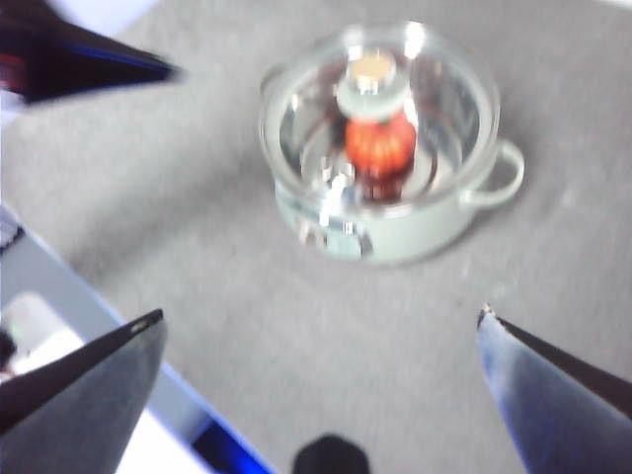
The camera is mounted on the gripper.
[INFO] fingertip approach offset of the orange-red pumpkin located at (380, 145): 35.9 cm
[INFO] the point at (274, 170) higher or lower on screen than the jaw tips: higher
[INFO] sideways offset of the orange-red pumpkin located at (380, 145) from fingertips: right 6.1 cm
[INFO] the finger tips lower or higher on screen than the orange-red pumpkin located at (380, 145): lower
